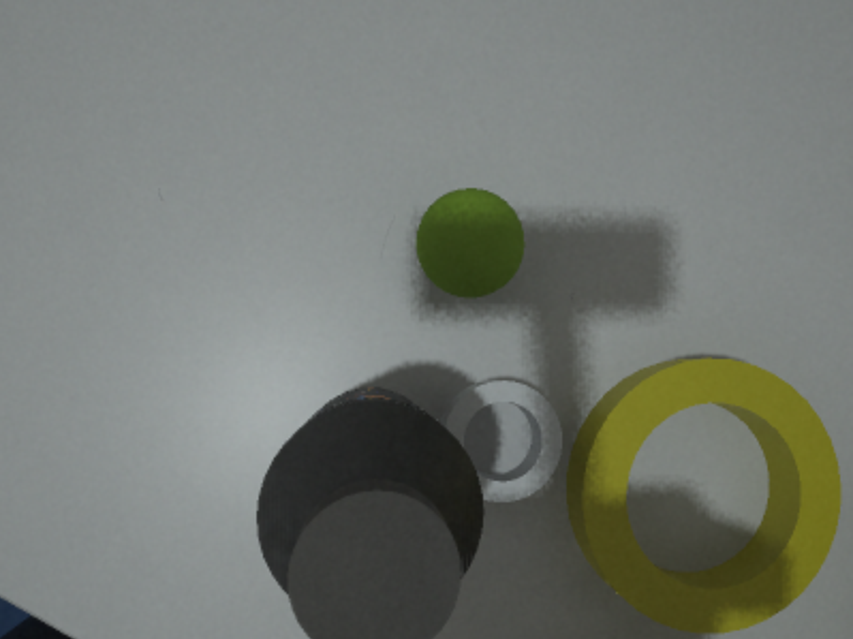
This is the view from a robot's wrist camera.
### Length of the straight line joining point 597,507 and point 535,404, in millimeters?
48

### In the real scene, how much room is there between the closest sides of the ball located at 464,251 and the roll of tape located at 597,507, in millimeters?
66

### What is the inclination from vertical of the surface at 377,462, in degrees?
23

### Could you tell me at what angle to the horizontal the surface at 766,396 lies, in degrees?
0

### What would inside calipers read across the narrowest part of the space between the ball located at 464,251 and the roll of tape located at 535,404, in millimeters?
34

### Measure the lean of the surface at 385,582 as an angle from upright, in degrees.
90

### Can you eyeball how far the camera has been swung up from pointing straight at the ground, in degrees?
6

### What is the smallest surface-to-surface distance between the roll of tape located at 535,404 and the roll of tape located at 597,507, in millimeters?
10

